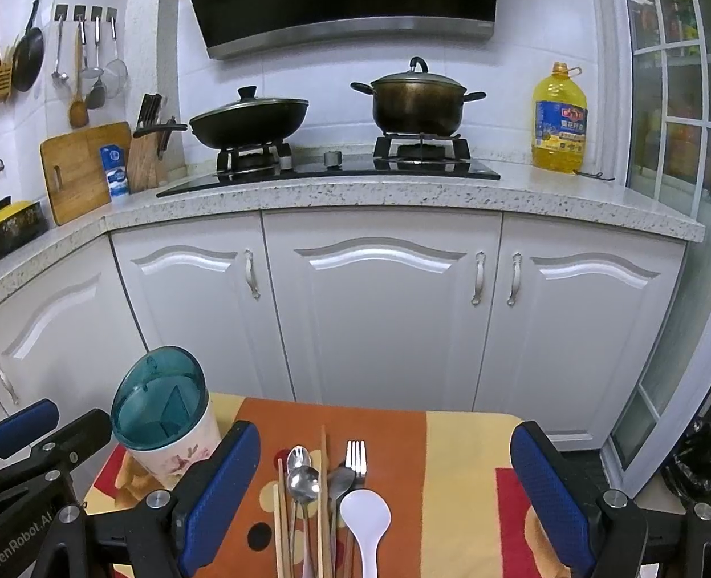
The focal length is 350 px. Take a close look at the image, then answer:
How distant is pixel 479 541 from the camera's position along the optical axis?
26.9cm

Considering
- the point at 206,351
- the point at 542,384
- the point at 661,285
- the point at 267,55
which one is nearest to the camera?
the point at 661,285

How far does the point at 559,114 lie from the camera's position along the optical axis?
2.606 feet

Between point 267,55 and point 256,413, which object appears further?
point 267,55

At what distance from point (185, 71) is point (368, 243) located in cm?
109.1

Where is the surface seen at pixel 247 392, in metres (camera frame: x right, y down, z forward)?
(-0.297, 0.273, 0.891)

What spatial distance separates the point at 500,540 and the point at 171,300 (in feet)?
2.738

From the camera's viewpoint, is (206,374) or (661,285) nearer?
(661,285)

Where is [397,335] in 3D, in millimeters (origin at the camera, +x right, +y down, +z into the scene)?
(86, 96, 724)

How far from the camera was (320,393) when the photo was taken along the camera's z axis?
0.842 m

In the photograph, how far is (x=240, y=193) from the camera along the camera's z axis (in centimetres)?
61.7

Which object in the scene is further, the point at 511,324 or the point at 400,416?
the point at 511,324

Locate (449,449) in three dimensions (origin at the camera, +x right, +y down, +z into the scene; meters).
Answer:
(0.113, 0.193, 0.385)

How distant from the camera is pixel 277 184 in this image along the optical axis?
0.621m

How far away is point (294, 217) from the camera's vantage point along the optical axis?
647 millimetres

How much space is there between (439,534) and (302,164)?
0.836 metres

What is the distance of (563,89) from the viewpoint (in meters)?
0.775

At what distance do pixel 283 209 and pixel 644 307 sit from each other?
31.12 inches

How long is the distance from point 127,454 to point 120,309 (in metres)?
0.536

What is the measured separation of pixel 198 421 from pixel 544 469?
1.038 feet

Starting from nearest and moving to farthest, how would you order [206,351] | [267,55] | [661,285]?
[661,285] → [206,351] → [267,55]

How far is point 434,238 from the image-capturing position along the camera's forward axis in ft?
2.027

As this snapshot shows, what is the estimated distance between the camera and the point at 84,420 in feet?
0.405
